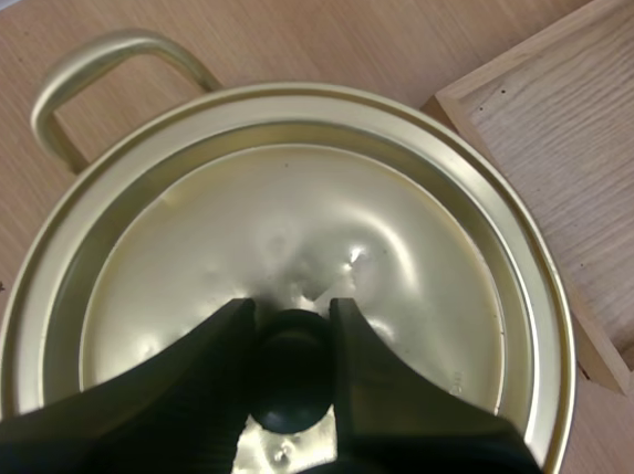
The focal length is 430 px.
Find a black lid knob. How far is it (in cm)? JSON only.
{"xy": [290, 369], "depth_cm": 11.1}
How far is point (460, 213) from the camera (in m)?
0.142
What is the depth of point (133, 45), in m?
0.120
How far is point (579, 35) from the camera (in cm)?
22.0
